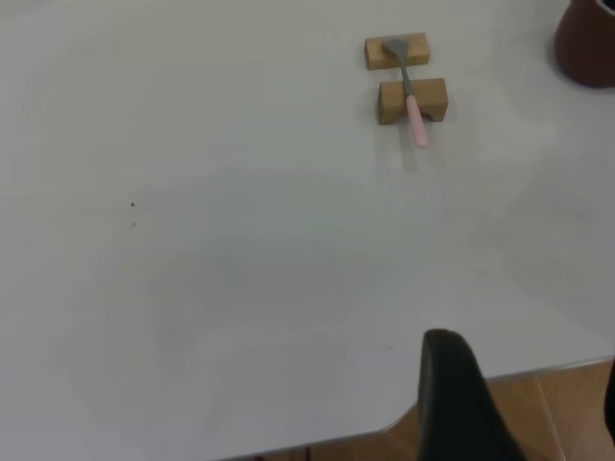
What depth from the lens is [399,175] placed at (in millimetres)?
546

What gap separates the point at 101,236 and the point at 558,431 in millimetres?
1313

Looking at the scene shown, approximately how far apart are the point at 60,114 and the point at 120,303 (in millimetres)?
218

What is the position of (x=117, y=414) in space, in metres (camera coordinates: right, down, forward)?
(-0.152, 0.137, 0.460)

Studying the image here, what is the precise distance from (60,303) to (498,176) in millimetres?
401

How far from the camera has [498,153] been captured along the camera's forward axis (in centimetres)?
55.2

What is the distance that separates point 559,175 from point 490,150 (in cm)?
6.5

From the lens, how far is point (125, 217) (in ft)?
1.758

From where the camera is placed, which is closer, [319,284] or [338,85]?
[319,284]

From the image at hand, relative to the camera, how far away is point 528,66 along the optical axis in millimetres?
596

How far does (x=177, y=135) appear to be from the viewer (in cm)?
57.3

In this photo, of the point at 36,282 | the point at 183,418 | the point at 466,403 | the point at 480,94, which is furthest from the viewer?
the point at 480,94

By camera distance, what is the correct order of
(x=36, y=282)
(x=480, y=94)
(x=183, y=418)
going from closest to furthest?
(x=183, y=418) < (x=36, y=282) < (x=480, y=94)

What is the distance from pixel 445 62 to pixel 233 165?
24.1cm

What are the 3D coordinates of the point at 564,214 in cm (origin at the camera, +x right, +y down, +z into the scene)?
(22.0, -2.0, 52.2)

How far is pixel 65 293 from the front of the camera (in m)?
0.505

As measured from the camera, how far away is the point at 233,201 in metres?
0.539

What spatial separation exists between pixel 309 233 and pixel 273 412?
0.156 metres

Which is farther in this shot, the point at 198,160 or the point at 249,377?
the point at 198,160

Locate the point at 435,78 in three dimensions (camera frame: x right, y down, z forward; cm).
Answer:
(12.2, -16.0, 59.4)

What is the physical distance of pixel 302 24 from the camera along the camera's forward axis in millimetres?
632

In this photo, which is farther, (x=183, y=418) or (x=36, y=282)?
(x=36, y=282)

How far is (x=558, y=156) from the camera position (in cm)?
54.9
